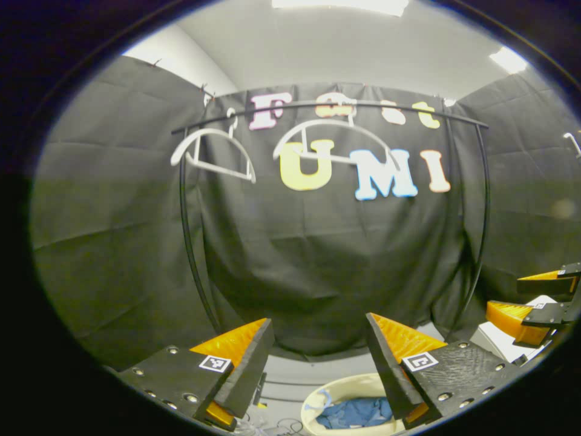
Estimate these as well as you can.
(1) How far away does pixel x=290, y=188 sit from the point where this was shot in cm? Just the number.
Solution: 102.5
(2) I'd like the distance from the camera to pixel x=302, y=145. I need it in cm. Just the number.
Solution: 105.0
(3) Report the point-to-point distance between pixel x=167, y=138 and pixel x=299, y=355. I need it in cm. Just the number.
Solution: 177.5
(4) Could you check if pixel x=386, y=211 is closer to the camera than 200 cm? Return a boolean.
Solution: True
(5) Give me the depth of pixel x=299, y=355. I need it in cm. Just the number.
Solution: 101.9
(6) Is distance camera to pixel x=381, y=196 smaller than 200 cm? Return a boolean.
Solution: True
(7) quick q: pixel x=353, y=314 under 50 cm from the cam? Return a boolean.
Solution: False
